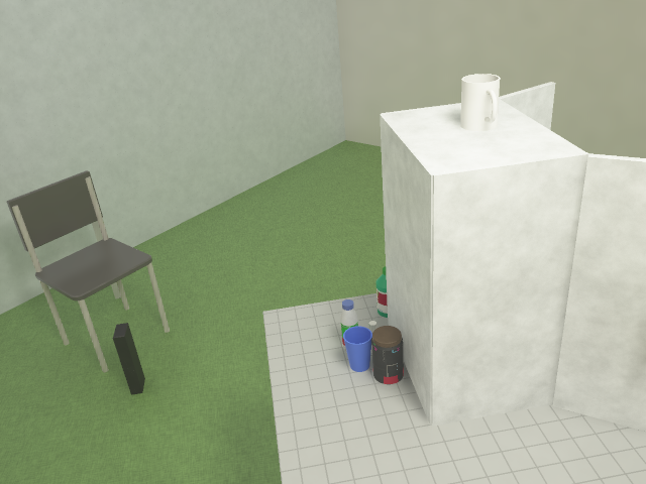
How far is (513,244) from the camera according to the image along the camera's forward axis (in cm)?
109.1

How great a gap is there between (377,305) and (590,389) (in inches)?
25.03

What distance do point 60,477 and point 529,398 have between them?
1939mm

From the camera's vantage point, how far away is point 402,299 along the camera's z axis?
1390 millimetres

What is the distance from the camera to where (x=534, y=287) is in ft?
3.763

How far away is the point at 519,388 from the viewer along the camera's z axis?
127.3 cm

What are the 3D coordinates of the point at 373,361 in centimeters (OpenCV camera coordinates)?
(12.2, 28.7, 140.0)

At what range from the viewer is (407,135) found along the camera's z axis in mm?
1192

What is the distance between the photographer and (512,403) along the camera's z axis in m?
1.292

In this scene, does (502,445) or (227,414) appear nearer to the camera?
(502,445)

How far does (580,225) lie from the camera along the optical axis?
1.081 metres

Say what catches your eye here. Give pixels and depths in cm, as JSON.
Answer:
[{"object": "jar", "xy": [388, 355], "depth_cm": 136.2}, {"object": "mug", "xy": [479, 102], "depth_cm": 115.0}, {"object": "cup", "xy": [358, 351], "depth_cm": 141.8}]

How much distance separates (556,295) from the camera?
1165 millimetres

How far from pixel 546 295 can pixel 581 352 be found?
0.515 feet

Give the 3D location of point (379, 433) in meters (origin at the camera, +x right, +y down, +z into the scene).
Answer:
(0.123, 0.421, 1.284)

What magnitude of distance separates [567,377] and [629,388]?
0.117 meters

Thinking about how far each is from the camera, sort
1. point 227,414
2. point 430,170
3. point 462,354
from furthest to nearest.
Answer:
point 227,414
point 462,354
point 430,170

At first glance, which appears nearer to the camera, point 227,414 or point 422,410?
point 422,410
